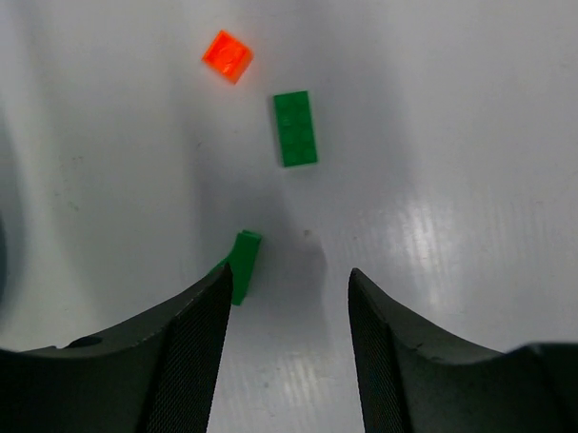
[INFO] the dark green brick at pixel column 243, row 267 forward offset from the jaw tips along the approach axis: 1 centimeter
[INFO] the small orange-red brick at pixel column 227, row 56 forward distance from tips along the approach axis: 8 centimeters
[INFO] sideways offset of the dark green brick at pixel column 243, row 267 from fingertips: left 2 centimeters
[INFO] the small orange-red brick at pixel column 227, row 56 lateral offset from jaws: left 3 centimeters
